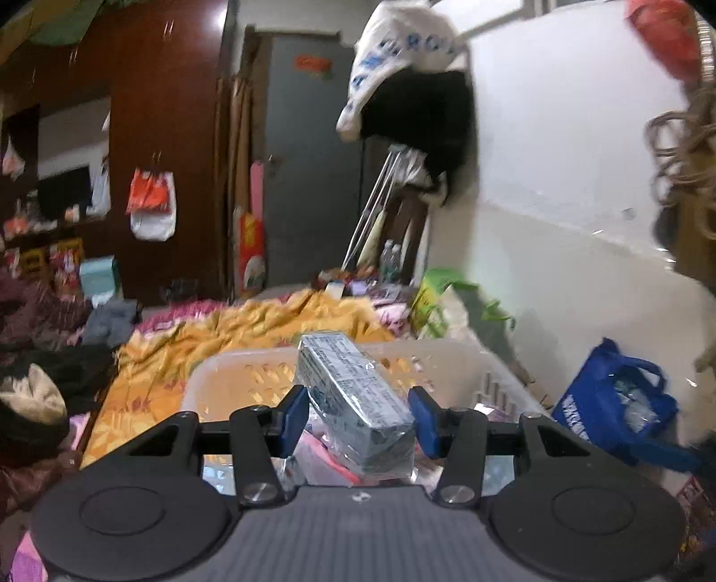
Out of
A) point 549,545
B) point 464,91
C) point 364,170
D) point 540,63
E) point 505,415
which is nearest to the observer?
point 549,545

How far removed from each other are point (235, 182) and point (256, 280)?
2.472ft

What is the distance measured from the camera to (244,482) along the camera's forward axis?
0.064 meters

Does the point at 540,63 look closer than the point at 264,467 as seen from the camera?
No

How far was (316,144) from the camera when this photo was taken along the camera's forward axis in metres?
2.209

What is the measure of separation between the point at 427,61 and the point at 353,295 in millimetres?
1012

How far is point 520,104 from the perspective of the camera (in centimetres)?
78.2

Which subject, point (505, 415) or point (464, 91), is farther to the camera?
point (464, 91)

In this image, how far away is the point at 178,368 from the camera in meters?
0.847

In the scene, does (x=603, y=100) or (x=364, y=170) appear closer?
(x=603, y=100)

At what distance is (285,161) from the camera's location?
220.5cm

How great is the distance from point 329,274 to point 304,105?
1402 millimetres

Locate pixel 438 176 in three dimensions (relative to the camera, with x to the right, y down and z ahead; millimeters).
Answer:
(301, -524, 1131)

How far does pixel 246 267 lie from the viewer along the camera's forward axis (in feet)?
7.570

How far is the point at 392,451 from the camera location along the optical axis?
12.8 centimetres

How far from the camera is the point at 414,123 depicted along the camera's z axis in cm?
98.7

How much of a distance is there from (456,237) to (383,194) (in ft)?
2.035

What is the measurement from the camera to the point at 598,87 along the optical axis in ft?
1.631

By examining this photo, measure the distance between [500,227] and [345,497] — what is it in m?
1.089

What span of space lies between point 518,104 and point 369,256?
109.1 centimetres

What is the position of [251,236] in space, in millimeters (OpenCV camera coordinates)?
(-758, -581, 2257)

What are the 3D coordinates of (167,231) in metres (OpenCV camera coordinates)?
(-1.223, -0.555, 1.847)

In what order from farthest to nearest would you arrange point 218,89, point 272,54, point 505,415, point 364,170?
1. point 364,170
2. point 272,54
3. point 218,89
4. point 505,415
